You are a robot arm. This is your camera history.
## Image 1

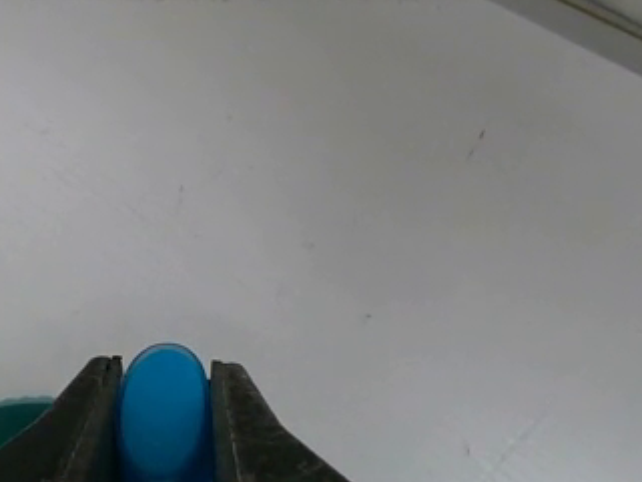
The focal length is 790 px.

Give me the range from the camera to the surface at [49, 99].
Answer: around 37.8 cm
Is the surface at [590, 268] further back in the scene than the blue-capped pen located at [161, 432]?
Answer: yes
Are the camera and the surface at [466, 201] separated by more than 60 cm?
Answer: no
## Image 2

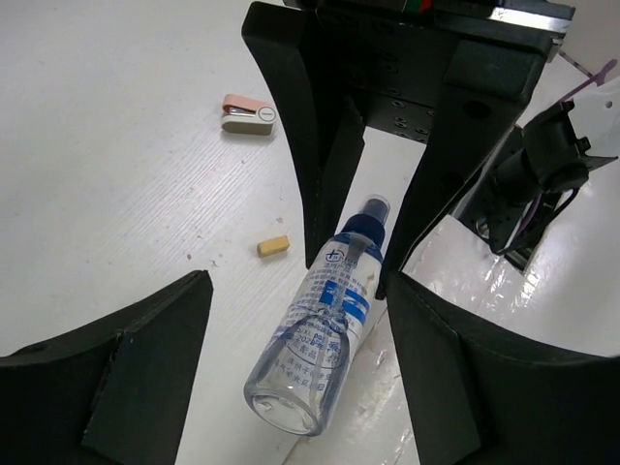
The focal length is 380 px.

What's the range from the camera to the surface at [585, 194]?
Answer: around 55.9 cm
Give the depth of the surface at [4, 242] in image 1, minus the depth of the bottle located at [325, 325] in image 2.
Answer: 21.2 cm
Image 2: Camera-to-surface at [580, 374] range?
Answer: around 4.4 cm
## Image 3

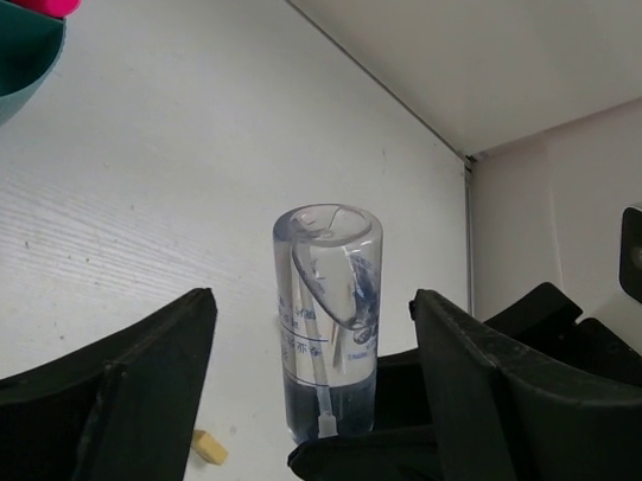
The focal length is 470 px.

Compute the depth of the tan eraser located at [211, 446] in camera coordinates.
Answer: around 39.5 cm
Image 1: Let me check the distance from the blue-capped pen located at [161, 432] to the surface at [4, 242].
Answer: around 26.3 cm
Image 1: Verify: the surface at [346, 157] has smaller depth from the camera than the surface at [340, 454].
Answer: no
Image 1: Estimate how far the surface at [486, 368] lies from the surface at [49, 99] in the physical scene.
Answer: around 24.0 cm
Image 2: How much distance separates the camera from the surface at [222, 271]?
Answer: around 40.8 cm
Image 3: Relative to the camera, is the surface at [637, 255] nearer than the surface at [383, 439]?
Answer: no
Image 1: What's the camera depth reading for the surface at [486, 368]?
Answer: around 31.6 cm
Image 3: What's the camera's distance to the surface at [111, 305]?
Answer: around 38.0 cm
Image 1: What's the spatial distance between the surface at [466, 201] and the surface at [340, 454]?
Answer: around 12.0 cm
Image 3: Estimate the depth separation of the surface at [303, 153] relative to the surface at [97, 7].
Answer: around 16.5 cm
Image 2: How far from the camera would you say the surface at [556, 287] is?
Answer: around 49.9 cm
